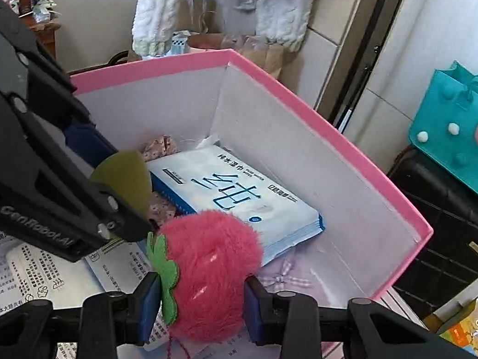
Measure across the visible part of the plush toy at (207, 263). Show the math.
Actual span ≈ 5.5 cm
Edges: (196, 214), (225, 339)
Apparent span = √((225 - 196)² + (339 - 214)²) = 128 px
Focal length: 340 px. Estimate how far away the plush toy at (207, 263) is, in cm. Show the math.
Depth = focal length · actual span / apparent span = 340 · 5.5 / 128 = 14.6 cm
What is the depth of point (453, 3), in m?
0.555
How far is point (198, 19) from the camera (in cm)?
132.8
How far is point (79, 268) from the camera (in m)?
0.214
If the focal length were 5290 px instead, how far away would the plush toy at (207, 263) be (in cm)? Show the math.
Depth = focal length · actual span / apparent span = 5290 · 5.5 / 128 = 227.3 cm
